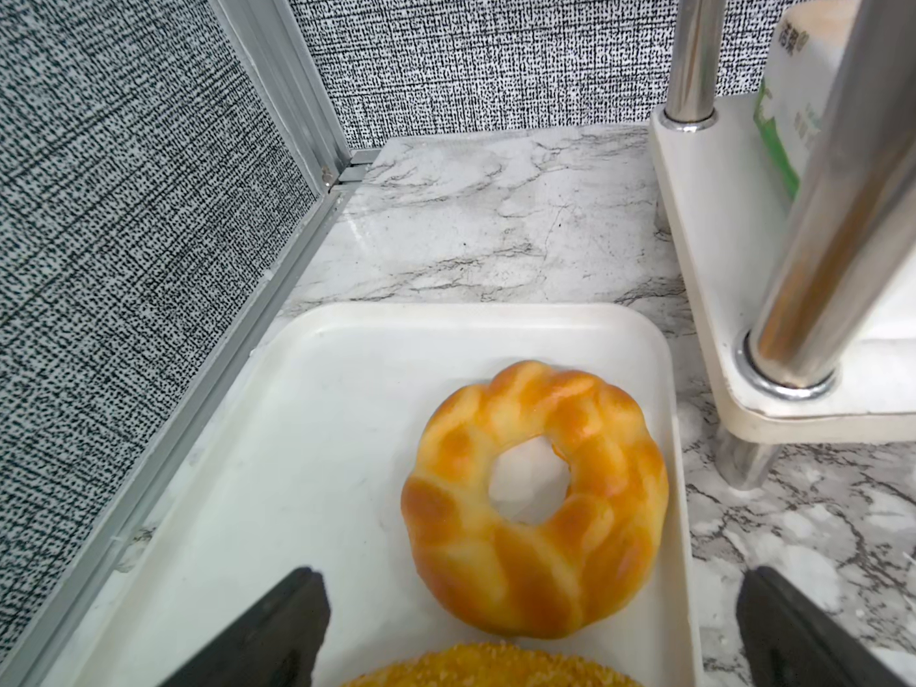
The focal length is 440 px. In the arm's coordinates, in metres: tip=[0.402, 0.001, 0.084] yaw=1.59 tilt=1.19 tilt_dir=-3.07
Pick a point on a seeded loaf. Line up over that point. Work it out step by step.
Seeded loaf: at (486, 685)
Going straight down, the gripper lands at: (542, 635)
Error right in the image ~ -0.014 m
Error up in the image ~ -0.014 m
Image right, in the arm's axes = (cos(yaw), sin(yaw)) = (cos(1.59), sin(1.59)) = (-0.019, 1.000)
Image up, in the arm's axes = (-sin(yaw), cos(yaw)) = (-1.000, -0.019)
Move = error right * image right + error up * image up = -0.014 * (-0.019, 1.000) + (-0.014) * (-1.000, -0.019) = (0.014, -0.014) m
Goal = tip + move = (0.402, 0.001) + (0.014, -0.014) = (0.416, -0.013) m
Length of the move = sqrt(0.014**2 + (-0.014)**2) = 0.01980 m
Lined up already (within 0.02 m)? 0.01980 < 0.02, so yes
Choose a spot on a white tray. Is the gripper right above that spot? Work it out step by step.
White tray: at (317, 415)
Going straight down, the gripper lands at: (542, 635)
Error right in the image ~ -0.116 m
Error up in the image ~ 0.096 m
Image right, in the arm's axes = (cos(yaw), sin(yaw)) = (cos(1.59), sin(1.59)) = (-0.019, 1.000)
Image up, in the arm's axes = (-sin(yaw), cos(yaw)) = (-1.000, -0.019)
Move = error right * image right + error up * image up = -0.116 * (-0.019, 1.000) + 0.096 * (-1.000, -0.019) = (-0.094, -0.118) m
Goal = tip + move = (0.402, 0.001) + (-0.094, -0.118) = (0.308, -0.117) m
Length of the move = sqrt((-0.094)**2 + (-0.118)**2) = 0.151 m
Lined up (within 0.02 m)? 0.151 >= 0.02, so no
